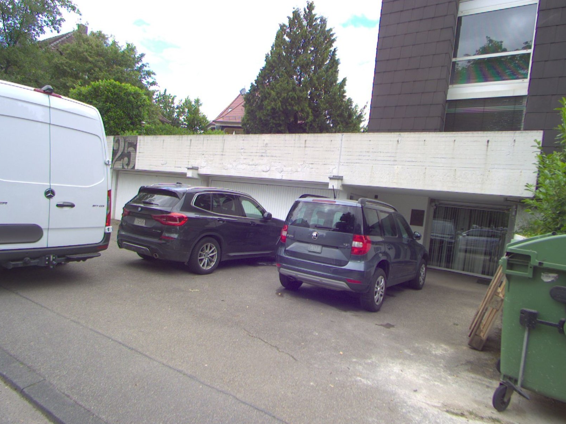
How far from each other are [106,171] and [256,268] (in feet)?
12.4

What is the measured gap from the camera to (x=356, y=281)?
5.00 metres

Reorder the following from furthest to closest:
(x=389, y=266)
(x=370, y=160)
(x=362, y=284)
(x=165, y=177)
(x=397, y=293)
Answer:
(x=165, y=177)
(x=370, y=160)
(x=397, y=293)
(x=389, y=266)
(x=362, y=284)

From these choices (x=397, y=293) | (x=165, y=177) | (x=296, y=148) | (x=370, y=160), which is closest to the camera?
(x=397, y=293)

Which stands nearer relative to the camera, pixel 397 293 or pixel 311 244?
pixel 311 244

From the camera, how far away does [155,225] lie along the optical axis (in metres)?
6.21

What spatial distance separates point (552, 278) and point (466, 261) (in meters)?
8.44

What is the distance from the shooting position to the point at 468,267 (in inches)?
404

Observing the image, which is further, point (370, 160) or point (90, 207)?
point (370, 160)

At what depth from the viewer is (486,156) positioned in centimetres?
759

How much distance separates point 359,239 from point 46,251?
4.31m

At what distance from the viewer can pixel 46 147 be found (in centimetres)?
474

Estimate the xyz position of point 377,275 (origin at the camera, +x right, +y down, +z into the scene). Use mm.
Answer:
(1414, 918, 5201)

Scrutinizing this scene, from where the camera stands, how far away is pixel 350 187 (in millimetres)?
9824

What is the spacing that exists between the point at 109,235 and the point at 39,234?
94 centimetres

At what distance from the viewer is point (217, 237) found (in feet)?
22.8

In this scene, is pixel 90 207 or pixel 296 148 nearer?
pixel 90 207

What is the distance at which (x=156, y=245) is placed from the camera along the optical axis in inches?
241

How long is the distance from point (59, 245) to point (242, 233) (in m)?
3.35

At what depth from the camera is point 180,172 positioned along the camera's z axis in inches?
497

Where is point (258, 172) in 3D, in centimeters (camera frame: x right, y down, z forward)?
(-77, -116, 1081)

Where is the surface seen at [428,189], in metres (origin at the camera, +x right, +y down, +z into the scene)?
(3.43, -0.52, 8.17)

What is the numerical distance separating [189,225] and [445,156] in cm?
589
